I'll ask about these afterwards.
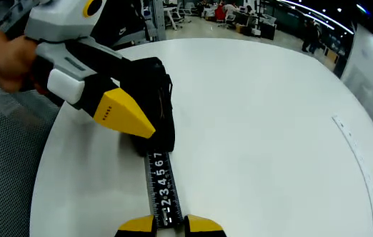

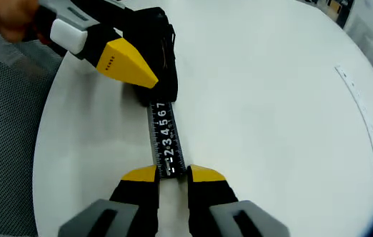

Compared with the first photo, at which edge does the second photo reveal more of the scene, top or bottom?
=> bottom
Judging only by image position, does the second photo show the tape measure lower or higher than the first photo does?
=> higher
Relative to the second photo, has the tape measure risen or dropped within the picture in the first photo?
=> dropped
